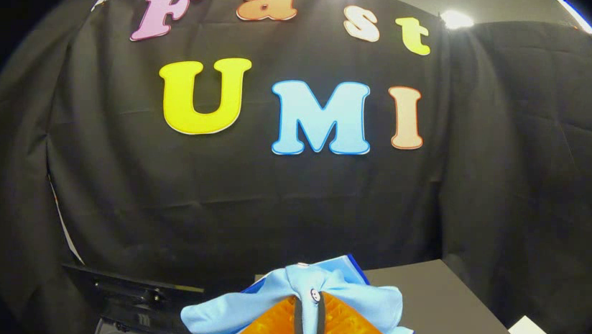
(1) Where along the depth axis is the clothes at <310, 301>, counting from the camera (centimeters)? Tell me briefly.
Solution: I'd say 10.7 centimeters.
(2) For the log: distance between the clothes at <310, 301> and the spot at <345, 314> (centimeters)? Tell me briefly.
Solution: The distance is about 2.3 centimeters.
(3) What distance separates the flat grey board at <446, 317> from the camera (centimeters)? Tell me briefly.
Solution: 22.1 centimeters, roughly.
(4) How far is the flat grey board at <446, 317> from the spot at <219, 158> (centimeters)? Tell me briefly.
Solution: Around 80.5 centimeters, point to point.
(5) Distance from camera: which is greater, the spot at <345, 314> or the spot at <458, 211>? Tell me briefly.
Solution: It's the spot at <458, 211>.
